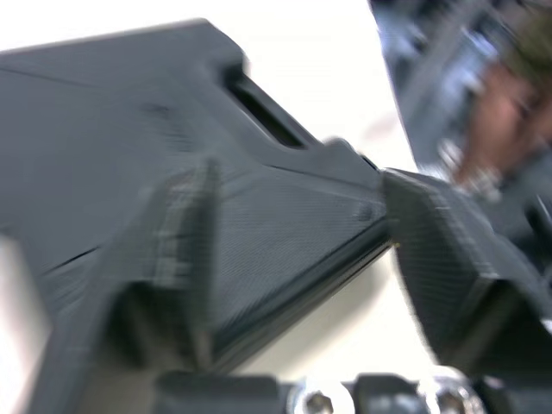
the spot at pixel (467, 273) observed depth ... 2.4 in.
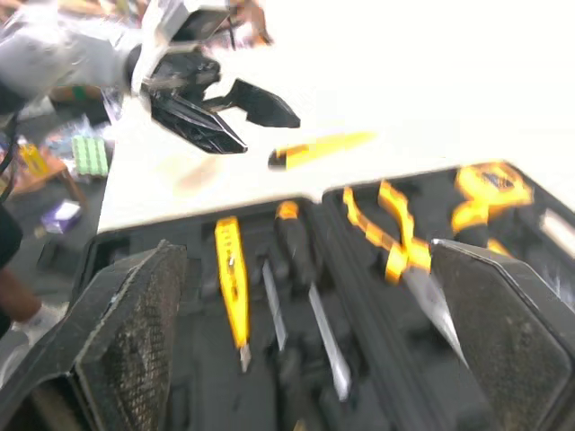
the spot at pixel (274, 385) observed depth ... 7.7 in.
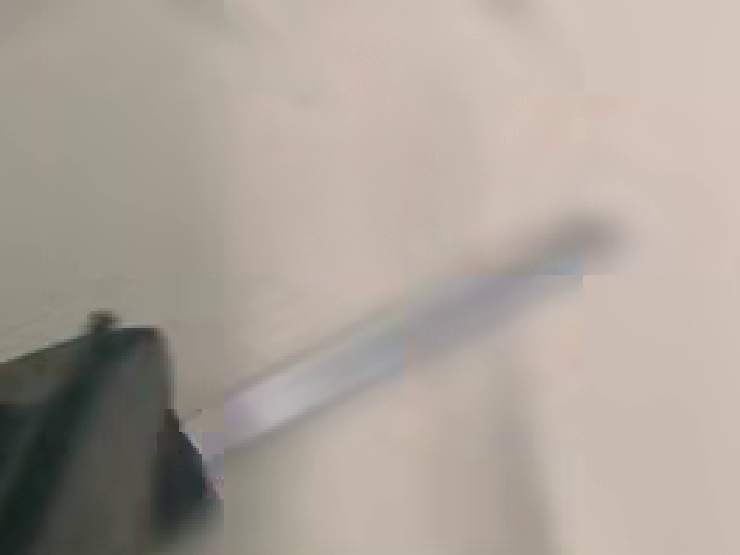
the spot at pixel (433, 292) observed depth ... 6.4 in.
